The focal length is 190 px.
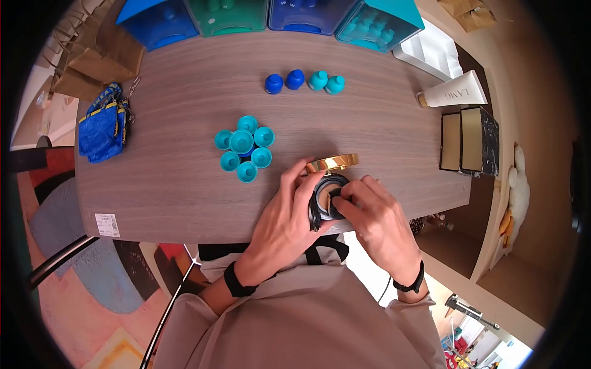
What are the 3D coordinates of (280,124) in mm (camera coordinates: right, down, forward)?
(-24, -90, 273)

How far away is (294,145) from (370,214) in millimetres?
149

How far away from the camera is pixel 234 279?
0.26 meters

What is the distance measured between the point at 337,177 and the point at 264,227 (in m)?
0.13

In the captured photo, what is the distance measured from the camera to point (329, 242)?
43.8cm

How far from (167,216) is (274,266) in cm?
19.2

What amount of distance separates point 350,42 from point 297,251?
368mm

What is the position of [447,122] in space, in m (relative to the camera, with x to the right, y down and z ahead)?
(0.341, -0.140, 0.306)

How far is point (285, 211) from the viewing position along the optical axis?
0.774 ft

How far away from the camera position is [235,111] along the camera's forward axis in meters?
0.26

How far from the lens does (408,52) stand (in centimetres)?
29.0

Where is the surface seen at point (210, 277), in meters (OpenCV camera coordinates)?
(-0.196, 0.214, 0.362)

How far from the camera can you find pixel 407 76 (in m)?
0.30

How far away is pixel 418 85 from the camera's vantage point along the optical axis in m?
0.30

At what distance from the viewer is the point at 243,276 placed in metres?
0.26

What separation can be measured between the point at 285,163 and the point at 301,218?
3.68 inches

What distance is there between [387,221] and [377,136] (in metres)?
0.17

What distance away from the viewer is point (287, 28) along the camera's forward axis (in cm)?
24.1

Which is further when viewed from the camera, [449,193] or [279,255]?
[449,193]
